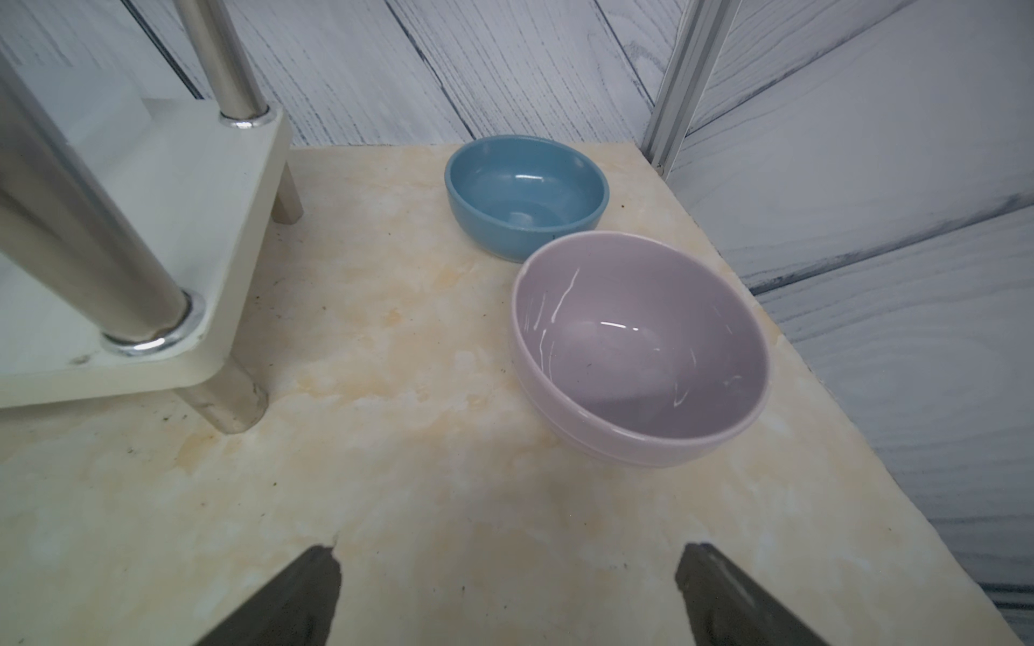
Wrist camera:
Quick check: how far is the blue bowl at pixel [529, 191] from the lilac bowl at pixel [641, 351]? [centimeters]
roughly 16 centimeters
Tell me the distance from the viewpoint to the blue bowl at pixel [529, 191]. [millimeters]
It's roughly 290 millimeters from the lens.
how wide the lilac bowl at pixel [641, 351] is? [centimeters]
Best guess: 11 centimeters.
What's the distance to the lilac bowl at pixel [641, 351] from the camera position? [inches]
Close to 8 inches.
